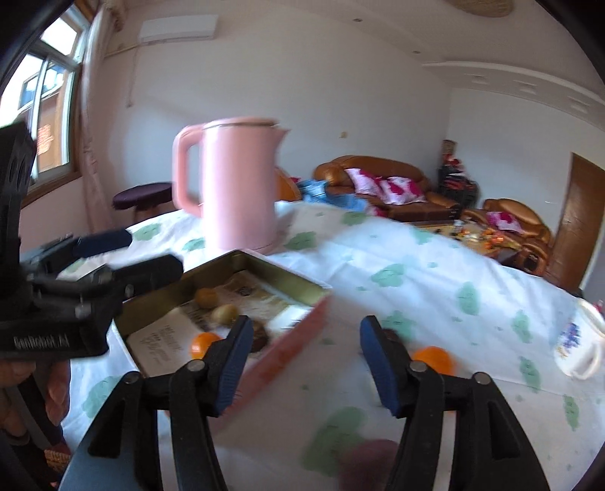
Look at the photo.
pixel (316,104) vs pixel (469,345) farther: Pixel (316,104).
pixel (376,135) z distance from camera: 2.85 meters.
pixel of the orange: (433,359)
